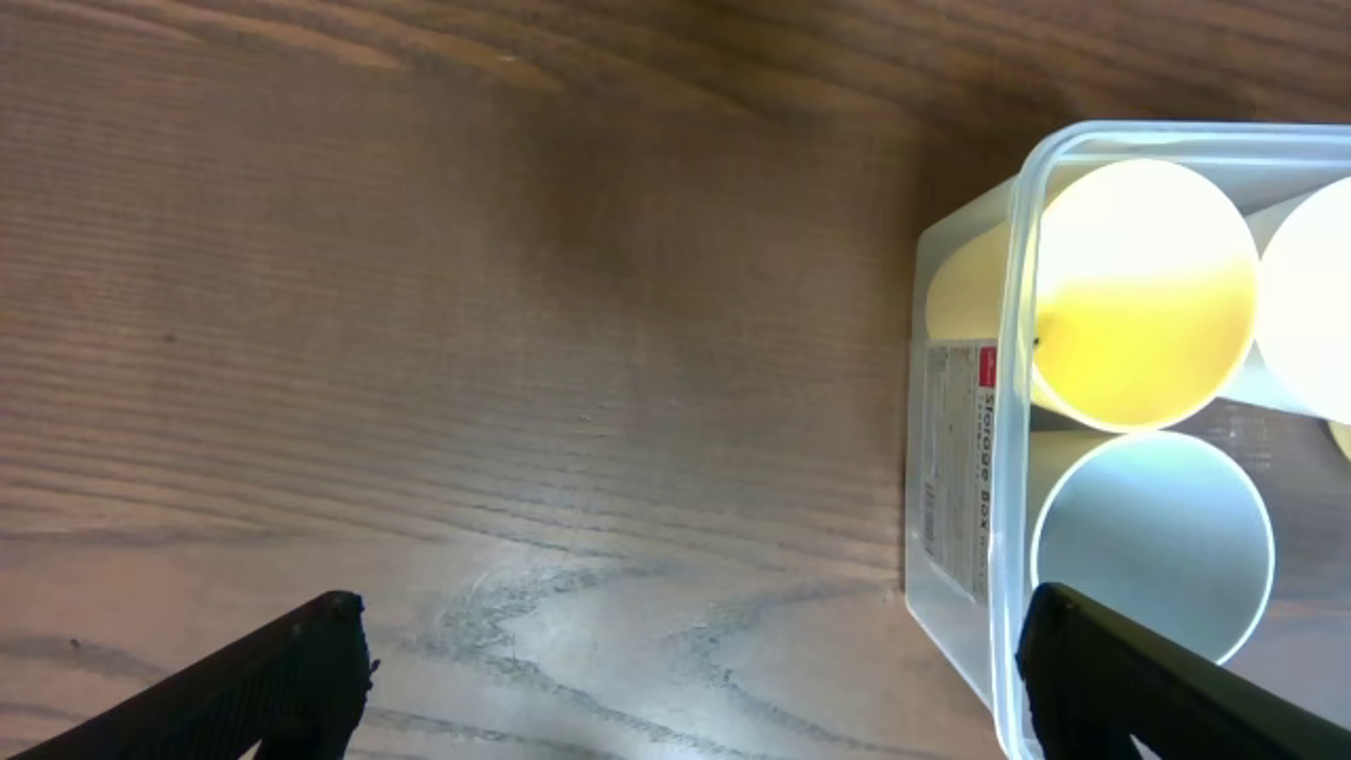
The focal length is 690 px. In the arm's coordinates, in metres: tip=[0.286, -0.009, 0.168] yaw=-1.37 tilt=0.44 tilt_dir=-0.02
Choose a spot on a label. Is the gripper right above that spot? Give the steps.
Label: pixel (959, 362)
Spot straight below the gripper: (632, 455)
Error right in the picture ~ 0.105 m
Error up in the picture ~ 0.038 m
Picture right, in the arm's axes = (cos(yaw), sin(yaw)) = (cos(-1.37), sin(-1.37)) = (0.199, -0.980)
Picture up, in the arm's axes = (-sin(yaw), cos(yaw)) = (0.980, 0.199)
Move = error right * picture right + error up * picture up = 0.105 * (0.199, -0.980) + 0.038 * (0.980, 0.199) = (0.058, -0.095) m
Target = tip + move = (0.286, -0.009) + (0.058, -0.095) = (0.344, -0.104) m
Distance to move = sqrt(0.058**2 + (-0.095)**2) = 0.111 m
Lined up (within 0.02 m)? 0.111 >= 0.02, so no
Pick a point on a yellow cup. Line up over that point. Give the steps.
Yellow cup: pixel (1147, 252)
Spot straight below the gripper: (632, 455)
Error right in the picture ~ 0.164 m
Error up in the picture ~ 0.074 m
Picture right, in the arm's axes = (cos(yaw), sin(yaw)) = (cos(-1.37), sin(-1.37)) = (0.199, -0.980)
Picture up, in the arm's axes = (-sin(yaw), cos(yaw)) = (0.980, 0.199)
Move = error right * picture right + error up * picture up = 0.164 * (0.199, -0.980) + 0.074 * (0.980, 0.199) = (0.105, -0.146) m
Target = tip + move = (0.286, -0.009) + (0.105, -0.146) = (0.391, -0.155) m
Distance to move = sqrt(0.105**2 + (-0.146)**2) = 0.180 m
Lined up before moving (within 0.02 m)? 0.180 >= 0.02, so no
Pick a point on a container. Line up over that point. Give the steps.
Container: pixel (1269, 161)
Spot straight below the gripper: (632, 455)
Error right in the picture ~ 0.179 m
Error up in the picture ~ 0.096 m
Picture right, in the arm's axes = (cos(yaw), sin(yaw)) = (cos(-1.37), sin(-1.37)) = (0.199, -0.980)
Picture up, in the arm's axes = (-sin(yaw), cos(yaw)) = (0.980, 0.199)
Move = error right * picture right + error up * picture up = 0.179 * (0.199, -0.980) + 0.096 * (0.980, 0.199) = (0.130, -0.156) m
Target = tip + move = (0.286, -0.009) + (0.130, -0.156) = (0.416, -0.165) m
Distance to move = sqrt(0.130**2 + (-0.156)**2) = 0.203 m
Lined up before moving (within 0.02 m)? 0.203 >= 0.02, so no
